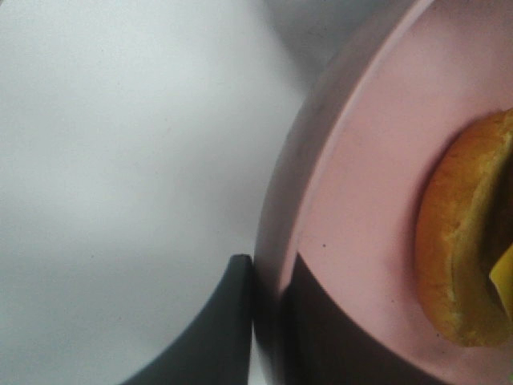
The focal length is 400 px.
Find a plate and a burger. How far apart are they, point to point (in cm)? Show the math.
Plate: pixel (360, 200), depth: about 13.7 cm
Burger: pixel (465, 257), depth: about 14.4 cm
Difference in the image plane: about 4.4 cm
Depth difference = 14.4 - 13.7 = 0.7 cm
Total distance = sqrt(difference in the image plane^2 + depth difference^2) = sqrt(4.4^2 + 0.7^2) = 4.5 cm
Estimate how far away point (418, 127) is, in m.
0.141
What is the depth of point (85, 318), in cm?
22.0
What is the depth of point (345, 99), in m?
0.082
